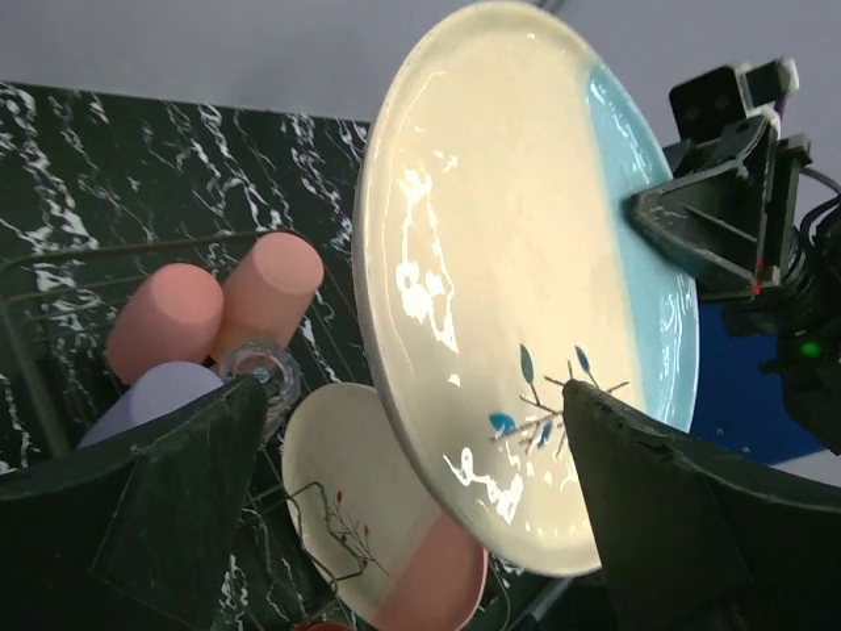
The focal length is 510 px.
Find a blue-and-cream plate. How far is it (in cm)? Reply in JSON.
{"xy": [506, 279], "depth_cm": 17.4}
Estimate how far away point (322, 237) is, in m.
0.673
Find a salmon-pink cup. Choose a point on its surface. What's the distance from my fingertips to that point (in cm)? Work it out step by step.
Where the fingertips would meet: at (415, 387), depth ≈ 14.9 cm
Salmon-pink cup: at (167, 322), depth ≈ 36.7 cm
Ahead = object depth − fingertip depth = 36.7 − 14.9 = 21.8 cm
Right of the fingertips ≈ -18.2 cm
Down from the fingertips ≈ -1.8 cm
Total distance = √(ahead² + right² + down²) = √(21.8² + (-18.2)² + (-1.8)²) = 28.5 cm
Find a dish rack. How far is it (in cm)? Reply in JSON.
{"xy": [62, 299], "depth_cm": 44.9}
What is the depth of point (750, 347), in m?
0.618
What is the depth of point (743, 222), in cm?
26.4
